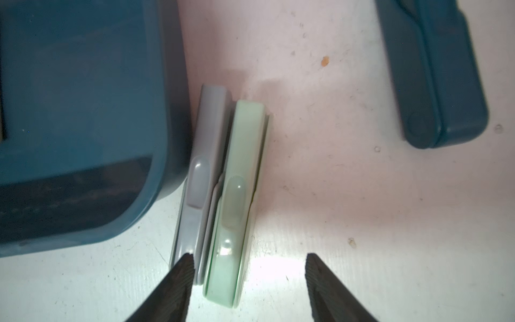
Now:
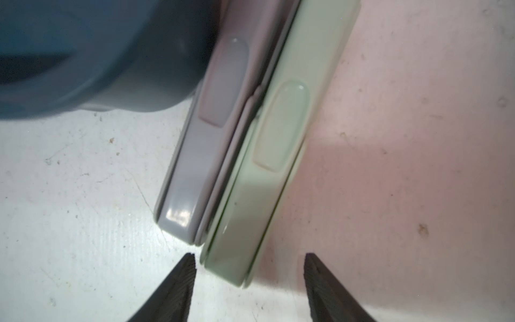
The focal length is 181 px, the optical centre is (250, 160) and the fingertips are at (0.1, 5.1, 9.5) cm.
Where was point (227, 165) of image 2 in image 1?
[209, 229]
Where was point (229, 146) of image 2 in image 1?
[208, 217]
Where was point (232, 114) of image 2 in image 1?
[206, 199]
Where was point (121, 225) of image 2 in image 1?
[147, 279]
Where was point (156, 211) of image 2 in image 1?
[170, 266]
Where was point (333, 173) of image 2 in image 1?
[284, 214]
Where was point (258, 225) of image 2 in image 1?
[234, 264]
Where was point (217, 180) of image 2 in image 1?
[205, 239]
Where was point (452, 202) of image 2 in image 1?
[365, 219]
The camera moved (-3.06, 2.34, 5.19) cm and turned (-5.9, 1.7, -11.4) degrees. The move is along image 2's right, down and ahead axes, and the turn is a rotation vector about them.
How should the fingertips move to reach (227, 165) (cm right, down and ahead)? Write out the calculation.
Same point in image 1: (209, 229)
Lens distortion: small, but non-square pixels can throw off triangulation
Depth ≈ 8.0 cm
Right of the camera = (x - centre x) * depth / focal length = (227 - 250) * 8.0 / 181 = -1.0 cm
Down from the camera = (y - centre y) * depth / focal length = (165 - 160) * 8.0 / 181 = 0.2 cm
Offset = (right, down, depth) - fingertips = (-1.0, 0.2, 8.0) - (0.1, 5.1, 9.5) = (-1.1, -4.9, -1.5) cm
Between the fingers? no
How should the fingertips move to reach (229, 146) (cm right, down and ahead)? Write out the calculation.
Same point in image 1: (208, 217)
Lens distortion: small, but non-square pixels can throw off triangulation
Depth ≈ 7.9 cm
Right of the camera = (x - centre x) * depth / focal length = (229 - 250) * 7.9 / 181 = -0.9 cm
Down from the camera = (y - centre y) * depth / focal length = (146 - 160) * 7.9 / 181 = -0.6 cm
Offset = (right, down, depth) - fingertips = (-0.9, -0.6, 7.9) - (0.1, 5.1, 9.5) = (-1.0, -5.7, -1.6) cm
Between the fingers? no
